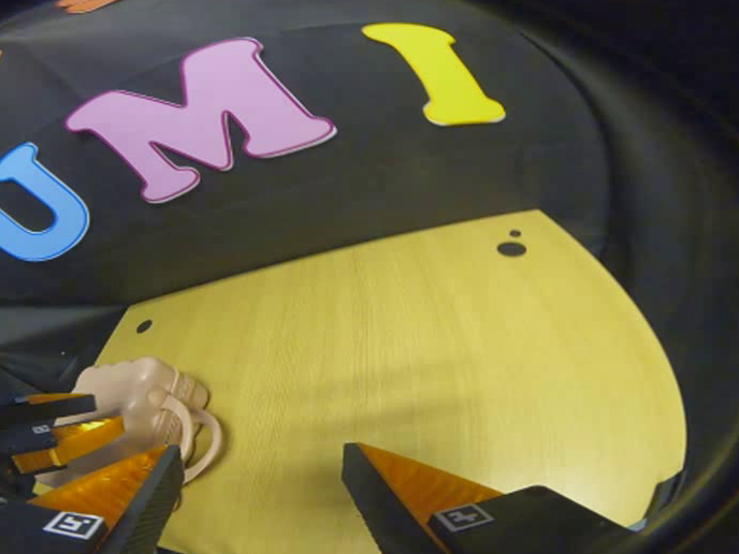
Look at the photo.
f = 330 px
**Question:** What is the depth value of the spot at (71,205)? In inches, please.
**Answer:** Somewhere near 16.7 in.

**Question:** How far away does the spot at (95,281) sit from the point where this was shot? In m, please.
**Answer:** 0.577 m, roughly.

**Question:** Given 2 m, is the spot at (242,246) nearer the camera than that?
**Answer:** Yes.

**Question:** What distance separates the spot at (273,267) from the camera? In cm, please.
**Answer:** Roughly 70.9 cm from the viewpoint.

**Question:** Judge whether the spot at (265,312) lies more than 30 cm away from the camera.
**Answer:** Yes.

